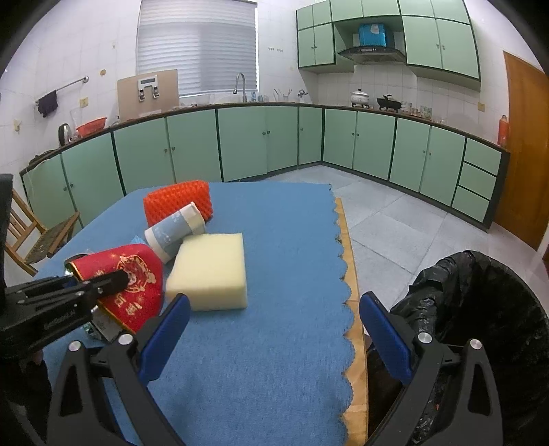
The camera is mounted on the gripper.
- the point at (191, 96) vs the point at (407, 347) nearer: the point at (407, 347)
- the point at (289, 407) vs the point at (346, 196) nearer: the point at (289, 407)
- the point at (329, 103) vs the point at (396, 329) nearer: the point at (396, 329)
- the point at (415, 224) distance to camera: 1.3 m
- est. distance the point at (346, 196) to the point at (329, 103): 1.9 m
